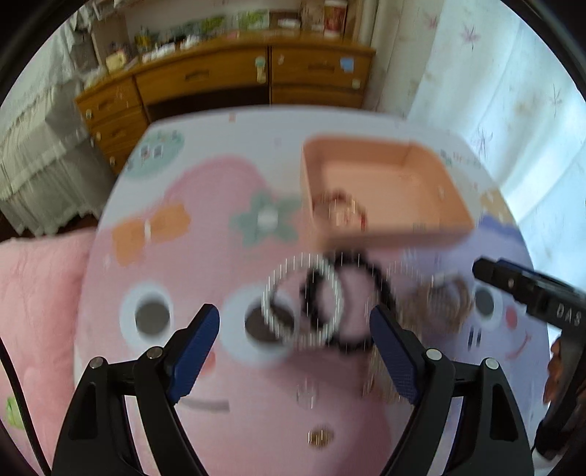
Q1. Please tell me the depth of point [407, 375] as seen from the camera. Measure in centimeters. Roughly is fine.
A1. 6 centimetres

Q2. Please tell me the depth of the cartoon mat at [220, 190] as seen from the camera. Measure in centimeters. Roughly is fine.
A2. 24 centimetres

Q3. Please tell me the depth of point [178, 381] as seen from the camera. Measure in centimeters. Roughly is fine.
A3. 6 centimetres

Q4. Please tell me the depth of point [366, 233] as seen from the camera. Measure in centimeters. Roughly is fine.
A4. 17 centimetres

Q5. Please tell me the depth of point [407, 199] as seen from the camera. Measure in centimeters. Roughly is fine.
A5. 25 centimetres

